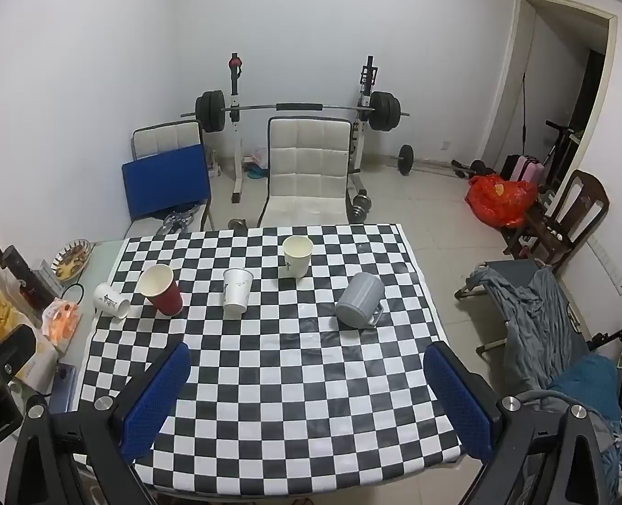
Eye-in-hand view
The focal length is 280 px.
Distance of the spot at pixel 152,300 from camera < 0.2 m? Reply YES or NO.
NO
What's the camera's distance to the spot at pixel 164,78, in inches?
Close to 60.6 in.
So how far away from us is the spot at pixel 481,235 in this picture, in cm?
205.4 cm from the camera.
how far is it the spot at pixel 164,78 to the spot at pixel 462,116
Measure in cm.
They're about 274.9 cm apart.
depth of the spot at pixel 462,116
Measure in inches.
Its depth is about 93.1 in.
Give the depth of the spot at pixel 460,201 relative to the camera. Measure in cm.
About 238.8 cm from the camera.
